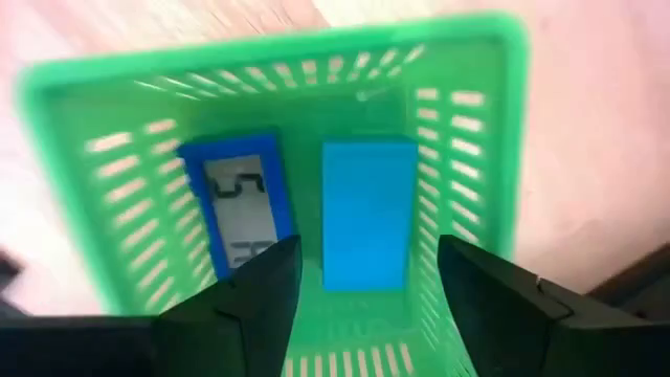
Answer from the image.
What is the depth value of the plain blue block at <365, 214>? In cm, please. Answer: 12.8
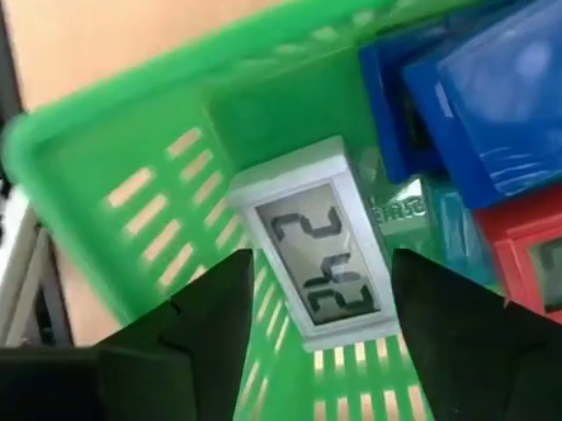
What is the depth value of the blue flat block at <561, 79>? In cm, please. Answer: 7.2
